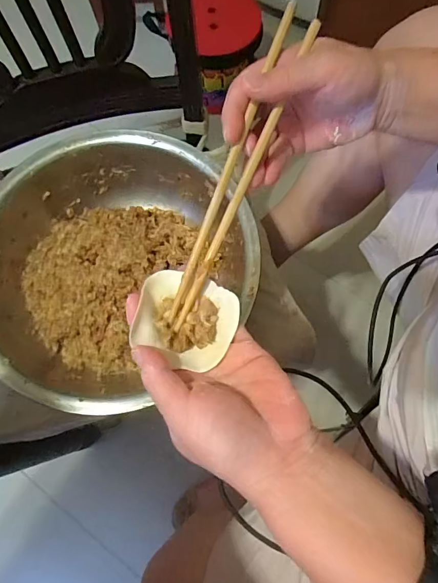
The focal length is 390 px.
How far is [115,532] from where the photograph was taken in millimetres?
954

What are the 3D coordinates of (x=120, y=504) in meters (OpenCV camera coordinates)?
(-0.237, 0.516, 0.980)

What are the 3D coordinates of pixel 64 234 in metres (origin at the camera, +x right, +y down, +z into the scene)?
(-0.209, -0.078, 0.535)

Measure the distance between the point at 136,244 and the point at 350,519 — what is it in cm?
39.1

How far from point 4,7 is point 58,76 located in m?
0.09

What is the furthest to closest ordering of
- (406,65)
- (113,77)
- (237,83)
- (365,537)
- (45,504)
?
(45,504), (113,77), (406,65), (237,83), (365,537)

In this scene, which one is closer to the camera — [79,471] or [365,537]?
[365,537]

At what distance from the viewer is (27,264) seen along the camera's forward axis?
533mm

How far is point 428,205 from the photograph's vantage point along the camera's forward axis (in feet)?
1.44

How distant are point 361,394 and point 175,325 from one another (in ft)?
2.48

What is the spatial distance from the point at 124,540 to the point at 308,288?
0.75 meters

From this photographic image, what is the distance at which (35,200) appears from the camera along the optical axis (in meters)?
0.52

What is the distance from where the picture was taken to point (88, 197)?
0.56 meters

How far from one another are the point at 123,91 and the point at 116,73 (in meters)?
0.03

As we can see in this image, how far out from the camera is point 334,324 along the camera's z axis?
1.01m

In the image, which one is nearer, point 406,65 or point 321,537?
point 321,537

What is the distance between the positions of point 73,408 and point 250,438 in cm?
25.8

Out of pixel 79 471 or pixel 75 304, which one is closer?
pixel 75 304

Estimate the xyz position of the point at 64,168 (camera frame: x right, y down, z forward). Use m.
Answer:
(-0.200, -0.161, 0.511)

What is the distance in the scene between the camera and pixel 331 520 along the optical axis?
0.22 meters

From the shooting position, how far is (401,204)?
0.46m

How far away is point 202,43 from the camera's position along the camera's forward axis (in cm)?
99.5

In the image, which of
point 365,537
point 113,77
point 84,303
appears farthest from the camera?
point 113,77
